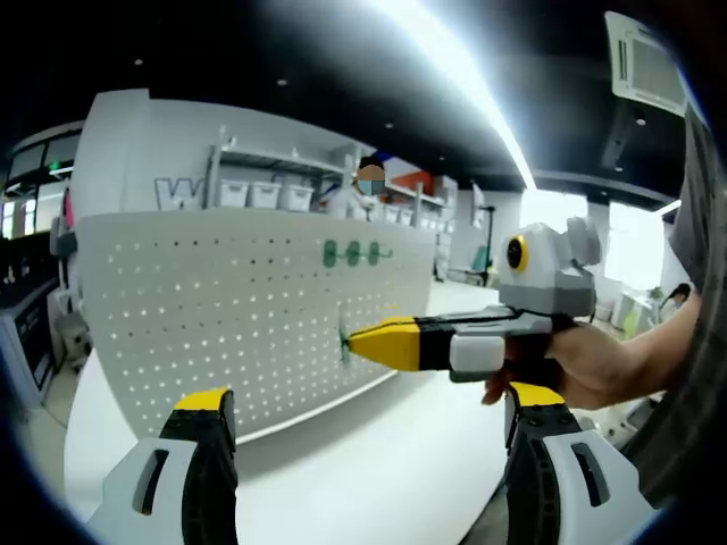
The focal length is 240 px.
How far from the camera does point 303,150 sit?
2833 millimetres

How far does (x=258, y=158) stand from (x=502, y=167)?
432.7 cm

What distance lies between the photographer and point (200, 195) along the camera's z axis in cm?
207.0

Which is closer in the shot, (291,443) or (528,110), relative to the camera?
(291,443)

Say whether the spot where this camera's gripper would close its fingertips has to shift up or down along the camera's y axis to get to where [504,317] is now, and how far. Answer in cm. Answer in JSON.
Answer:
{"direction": "up", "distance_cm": 2.2}

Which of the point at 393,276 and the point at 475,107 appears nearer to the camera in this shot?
the point at 393,276

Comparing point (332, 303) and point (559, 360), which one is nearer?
point (559, 360)

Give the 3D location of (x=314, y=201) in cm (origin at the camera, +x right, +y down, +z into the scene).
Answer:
(-72.2, -103.8, 312.3)

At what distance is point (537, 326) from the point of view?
115mm

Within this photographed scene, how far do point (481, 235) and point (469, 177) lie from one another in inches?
52.40

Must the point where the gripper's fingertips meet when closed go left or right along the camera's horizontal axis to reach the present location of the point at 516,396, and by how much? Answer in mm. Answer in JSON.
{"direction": "right", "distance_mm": 69}

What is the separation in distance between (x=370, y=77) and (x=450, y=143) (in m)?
1.95

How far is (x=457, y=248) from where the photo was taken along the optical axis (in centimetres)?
524.7

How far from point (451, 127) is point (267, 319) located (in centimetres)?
363.0

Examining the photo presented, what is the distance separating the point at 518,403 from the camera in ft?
0.25

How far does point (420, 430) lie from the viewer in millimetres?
392

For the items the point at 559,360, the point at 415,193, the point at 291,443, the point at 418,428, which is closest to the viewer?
the point at 559,360

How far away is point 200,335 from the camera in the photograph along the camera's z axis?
0.822 feet

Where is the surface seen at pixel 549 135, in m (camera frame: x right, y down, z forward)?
(2.667, -2.079, 2.299)

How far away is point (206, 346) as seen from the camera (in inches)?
10.14

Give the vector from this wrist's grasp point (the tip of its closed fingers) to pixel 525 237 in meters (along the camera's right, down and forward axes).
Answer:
(0.112, -0.078, 0.016)

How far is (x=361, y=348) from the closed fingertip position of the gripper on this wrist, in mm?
22

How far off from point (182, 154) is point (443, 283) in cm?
298.2

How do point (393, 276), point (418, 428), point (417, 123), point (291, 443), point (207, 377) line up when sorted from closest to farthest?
point (207, 377)
point (291, 443)
point (418, 428)
point (393, 276)
point (417, 123)

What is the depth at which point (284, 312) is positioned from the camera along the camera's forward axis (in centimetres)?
34.0

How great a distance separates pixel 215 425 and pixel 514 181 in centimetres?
591.6

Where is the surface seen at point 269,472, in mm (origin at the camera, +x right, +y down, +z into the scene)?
(-150, 301, 258)
